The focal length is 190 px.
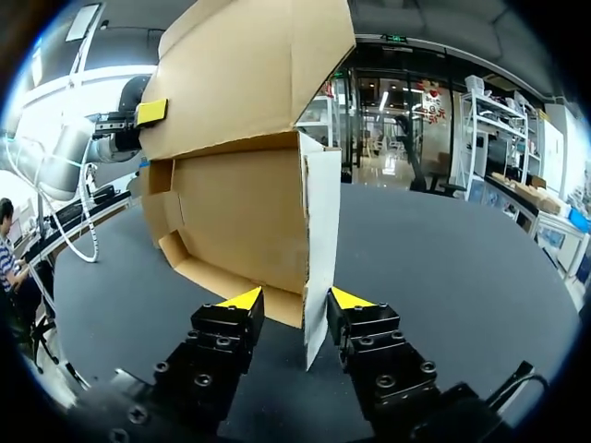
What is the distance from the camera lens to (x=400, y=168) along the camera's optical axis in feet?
10.186

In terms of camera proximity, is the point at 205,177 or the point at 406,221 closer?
the point at 205,177

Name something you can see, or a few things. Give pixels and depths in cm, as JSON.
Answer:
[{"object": "box wall", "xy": [241, 212], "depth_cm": 17.7}]

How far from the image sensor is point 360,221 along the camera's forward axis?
0.323 metres

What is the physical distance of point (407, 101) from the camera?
232.1cm

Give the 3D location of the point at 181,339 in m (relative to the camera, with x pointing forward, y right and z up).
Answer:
(0.128, -0.104, -0.106)

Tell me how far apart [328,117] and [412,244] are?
249.2 centimetres

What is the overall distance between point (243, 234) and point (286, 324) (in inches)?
3.73

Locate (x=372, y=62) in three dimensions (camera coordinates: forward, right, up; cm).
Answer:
(244.0, 136.2, 289.0)

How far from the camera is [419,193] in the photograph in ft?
1.528

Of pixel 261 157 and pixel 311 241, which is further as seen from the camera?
pixel 261 157

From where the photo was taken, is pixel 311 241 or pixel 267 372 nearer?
pixel 311 241

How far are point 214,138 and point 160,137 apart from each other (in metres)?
0.091

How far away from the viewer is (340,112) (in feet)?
7.827

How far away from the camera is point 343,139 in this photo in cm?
256.7

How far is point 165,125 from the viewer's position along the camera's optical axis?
139 millimetres

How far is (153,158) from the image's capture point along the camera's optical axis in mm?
166

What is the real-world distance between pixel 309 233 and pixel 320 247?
15 mm
